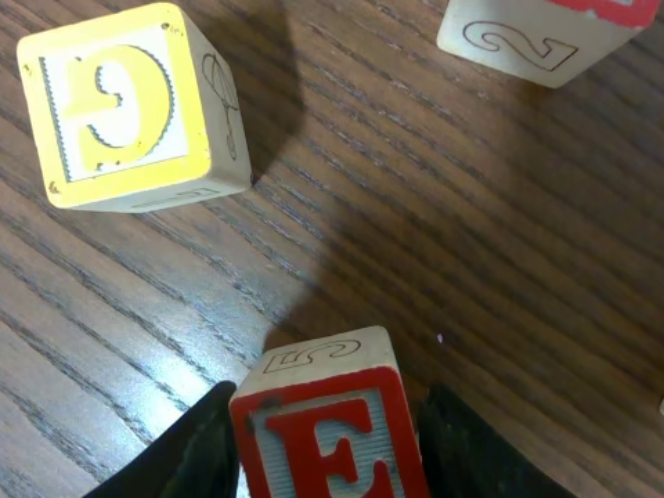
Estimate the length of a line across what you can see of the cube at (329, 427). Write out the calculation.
Actual size ≈ 2.9 cm
Opposite edges: (239, 447), (407, 410)
Apparent size = sqrt((407 - 239)^2 + (447 - 410)^2) = 172 px
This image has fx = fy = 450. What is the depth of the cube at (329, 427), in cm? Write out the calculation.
Depth = focal length * actual size / apparent size = 450 * 2.9 / 172 = 7.6 cm
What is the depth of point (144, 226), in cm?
10.7
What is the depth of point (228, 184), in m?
0.090
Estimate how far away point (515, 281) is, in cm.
10.1
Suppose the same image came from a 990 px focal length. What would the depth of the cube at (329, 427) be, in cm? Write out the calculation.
Depth = focal length * actual size / apparent size = 990 * 2.9 / 172 = 16.7 cm
